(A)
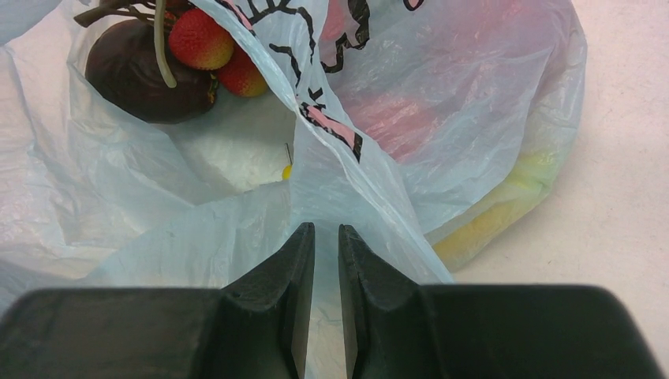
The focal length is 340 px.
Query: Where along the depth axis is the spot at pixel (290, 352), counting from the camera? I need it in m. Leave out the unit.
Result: 0.065
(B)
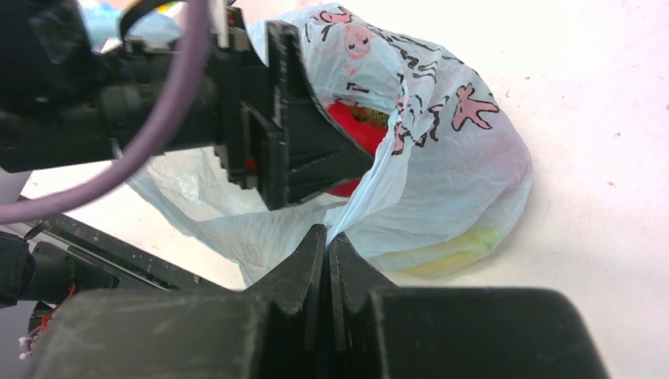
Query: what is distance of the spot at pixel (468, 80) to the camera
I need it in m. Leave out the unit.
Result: 0.294
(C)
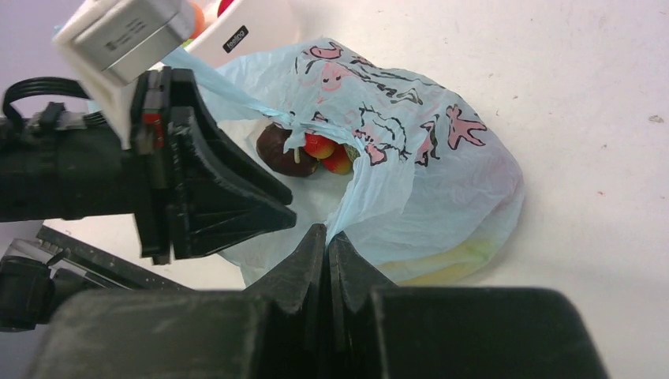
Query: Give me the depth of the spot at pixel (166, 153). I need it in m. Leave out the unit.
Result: 0.178
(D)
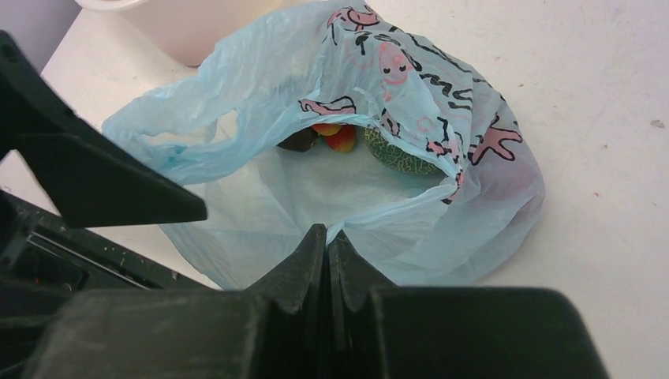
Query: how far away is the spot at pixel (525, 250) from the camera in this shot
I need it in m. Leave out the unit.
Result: 0.333
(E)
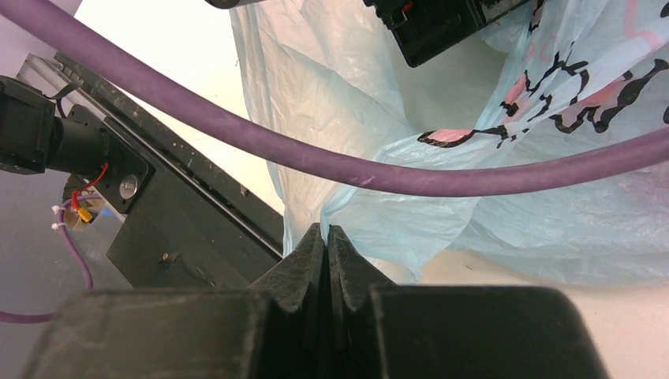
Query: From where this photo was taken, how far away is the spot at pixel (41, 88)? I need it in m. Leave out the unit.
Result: 0.539
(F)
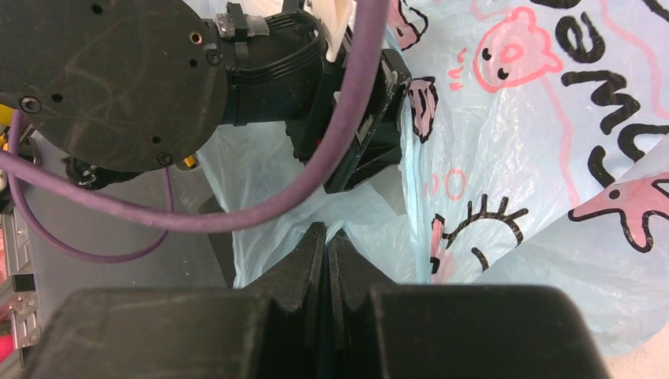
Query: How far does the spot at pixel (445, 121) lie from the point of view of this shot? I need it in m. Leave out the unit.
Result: 0.174
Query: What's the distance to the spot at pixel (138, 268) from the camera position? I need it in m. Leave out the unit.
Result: 0.459
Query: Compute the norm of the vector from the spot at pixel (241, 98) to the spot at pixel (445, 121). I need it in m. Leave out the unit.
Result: 0.107
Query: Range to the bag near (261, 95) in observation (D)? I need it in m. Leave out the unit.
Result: 0.285
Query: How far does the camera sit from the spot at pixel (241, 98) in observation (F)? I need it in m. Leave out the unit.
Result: 0.182
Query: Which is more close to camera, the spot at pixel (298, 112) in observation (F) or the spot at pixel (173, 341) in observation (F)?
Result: spot at pixel (173, 341) in observation (F)
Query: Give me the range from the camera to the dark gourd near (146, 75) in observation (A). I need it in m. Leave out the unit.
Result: 0.222
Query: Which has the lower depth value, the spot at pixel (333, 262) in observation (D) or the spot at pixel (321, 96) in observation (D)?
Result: spot at pixel (333, 262) in observation (D)
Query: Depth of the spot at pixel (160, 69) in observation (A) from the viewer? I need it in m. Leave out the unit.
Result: 0.214
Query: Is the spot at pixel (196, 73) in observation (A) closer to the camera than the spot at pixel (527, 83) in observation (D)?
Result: yes
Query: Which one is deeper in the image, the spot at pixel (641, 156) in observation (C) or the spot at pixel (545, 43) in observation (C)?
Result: spot at pixel (545, 43) in observation (C)
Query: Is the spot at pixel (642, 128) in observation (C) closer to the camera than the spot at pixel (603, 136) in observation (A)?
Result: no
